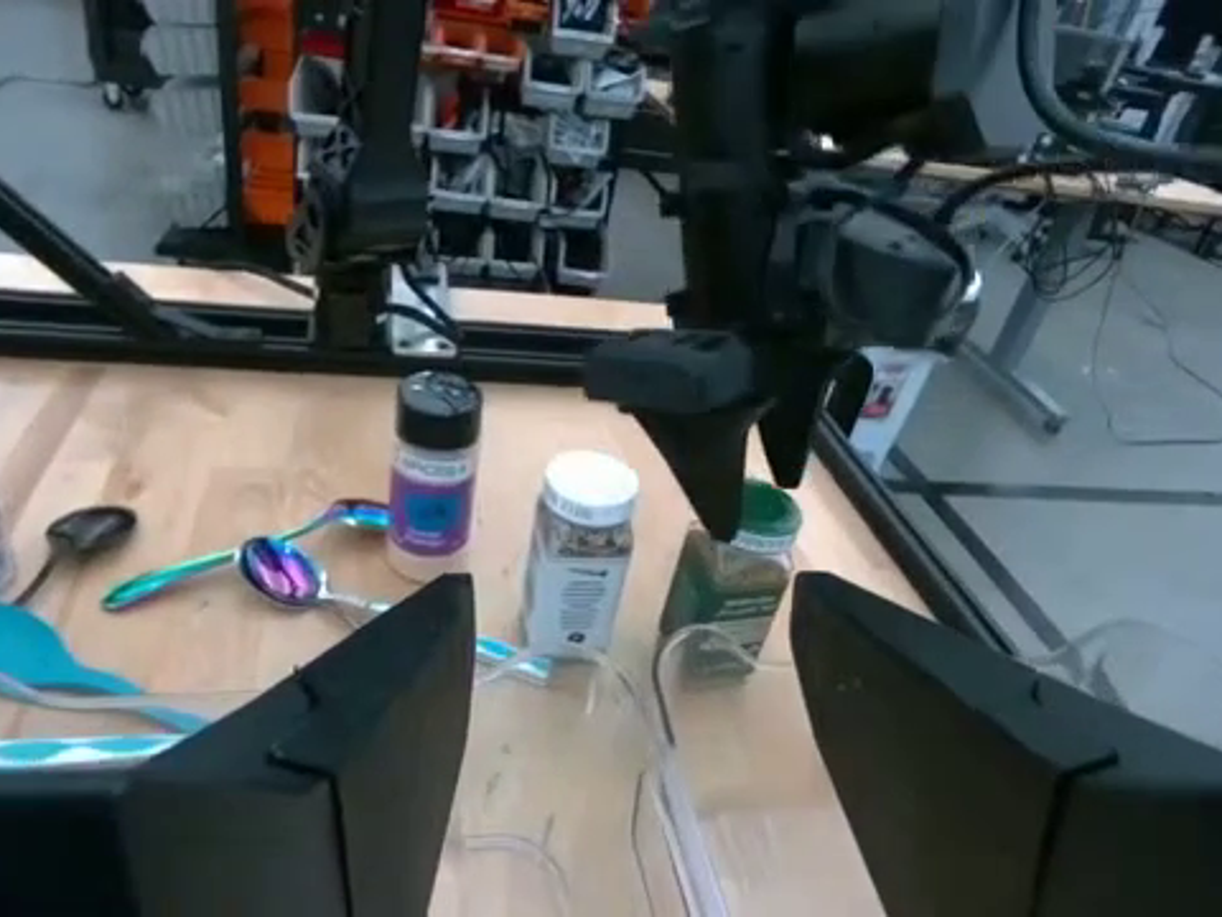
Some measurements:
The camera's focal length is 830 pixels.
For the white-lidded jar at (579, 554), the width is 5 cm.
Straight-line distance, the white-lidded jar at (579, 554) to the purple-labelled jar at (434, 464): 9 cm.
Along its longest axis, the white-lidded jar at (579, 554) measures 11 cm.
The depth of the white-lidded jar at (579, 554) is 39 cm.
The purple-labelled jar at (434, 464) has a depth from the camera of 42 cm.
